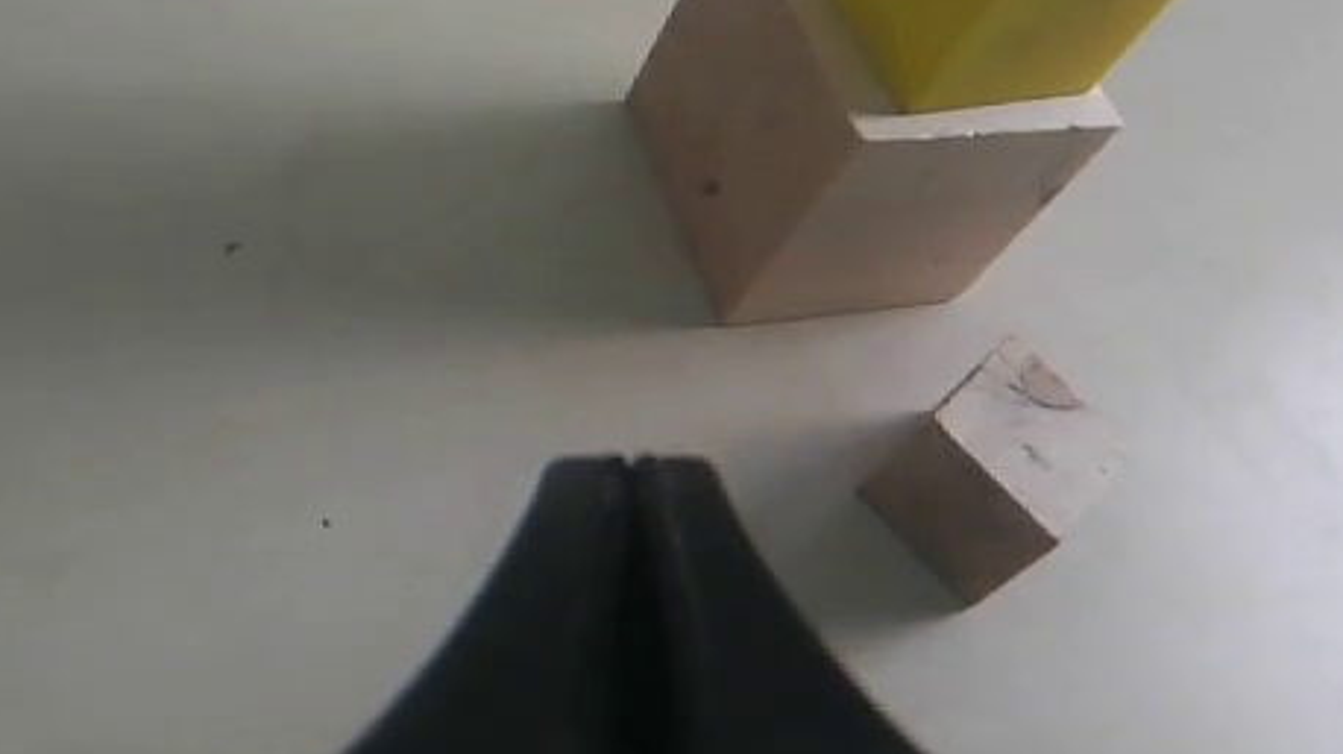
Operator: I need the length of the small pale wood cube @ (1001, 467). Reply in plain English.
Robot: The physical length of the small pale wood cube @ (1001, 467) comes to roughly 5.4 cm.
